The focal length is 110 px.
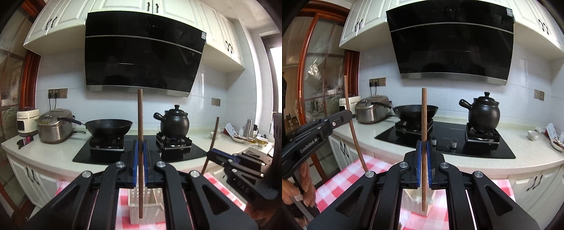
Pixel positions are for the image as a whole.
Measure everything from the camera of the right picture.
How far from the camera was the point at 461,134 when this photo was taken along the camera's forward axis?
2.210 feet

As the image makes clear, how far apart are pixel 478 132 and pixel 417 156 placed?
23.19 inches

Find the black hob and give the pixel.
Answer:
[451,139]

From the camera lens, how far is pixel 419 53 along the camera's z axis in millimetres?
711

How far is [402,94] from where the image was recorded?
1049 mm

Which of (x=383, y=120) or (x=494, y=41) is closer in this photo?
(x=494, y=41)

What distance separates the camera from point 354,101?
0.969 m

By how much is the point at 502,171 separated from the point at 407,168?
475 millimetres

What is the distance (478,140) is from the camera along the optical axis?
562 millimetres

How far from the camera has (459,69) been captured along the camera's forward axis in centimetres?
71.7

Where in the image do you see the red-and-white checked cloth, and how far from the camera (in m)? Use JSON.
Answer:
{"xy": [340, 179], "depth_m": 0.341}

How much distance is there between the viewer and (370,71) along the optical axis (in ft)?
3.648

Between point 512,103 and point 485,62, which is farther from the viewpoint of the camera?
point 512,103

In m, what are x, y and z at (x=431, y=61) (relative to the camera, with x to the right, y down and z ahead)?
(0.058, -0.409, 0.738)

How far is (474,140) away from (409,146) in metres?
0.363

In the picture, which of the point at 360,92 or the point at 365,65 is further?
the point at 360,92

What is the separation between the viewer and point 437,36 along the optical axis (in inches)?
23.03

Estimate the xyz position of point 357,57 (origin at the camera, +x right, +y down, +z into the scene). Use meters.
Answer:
(-0.879, -0.786, 1.099)

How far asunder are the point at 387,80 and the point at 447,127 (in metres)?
0.779
